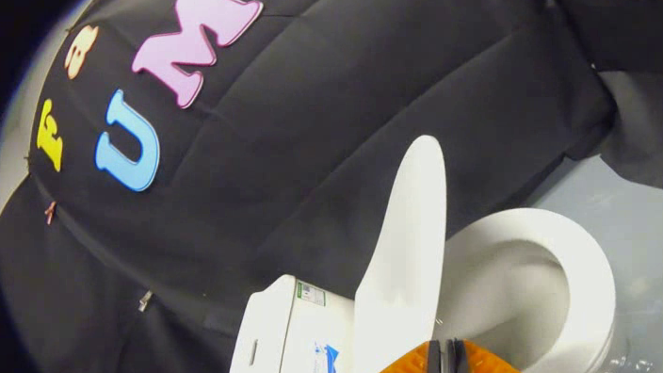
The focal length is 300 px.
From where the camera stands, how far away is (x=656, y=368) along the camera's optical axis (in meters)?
0.235

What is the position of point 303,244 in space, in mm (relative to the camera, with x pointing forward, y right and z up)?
(1020, -102, -218)

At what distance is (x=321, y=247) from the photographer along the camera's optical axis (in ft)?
3.355

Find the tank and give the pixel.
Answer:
(285, 351)

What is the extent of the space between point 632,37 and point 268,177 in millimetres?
1039

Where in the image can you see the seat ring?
[587, 285]

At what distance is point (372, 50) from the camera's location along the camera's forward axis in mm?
673

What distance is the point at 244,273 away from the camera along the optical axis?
1117mm

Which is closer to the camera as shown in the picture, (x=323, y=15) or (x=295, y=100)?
(x=323, y=15)

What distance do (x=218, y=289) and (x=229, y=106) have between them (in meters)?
0.852

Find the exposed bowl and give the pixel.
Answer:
[516,290]

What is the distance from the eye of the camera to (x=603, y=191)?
707 mm

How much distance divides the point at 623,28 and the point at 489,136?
529 mm

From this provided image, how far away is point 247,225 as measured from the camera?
98.6cm

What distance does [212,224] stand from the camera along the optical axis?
3.247ft

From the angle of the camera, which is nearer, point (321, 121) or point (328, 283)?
point (321, 121)

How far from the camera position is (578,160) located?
829 mm

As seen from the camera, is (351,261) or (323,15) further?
(351,261)

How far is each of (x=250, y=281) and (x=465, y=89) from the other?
107.2 cm

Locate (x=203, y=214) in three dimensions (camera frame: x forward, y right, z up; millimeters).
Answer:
(967, -449, -90)
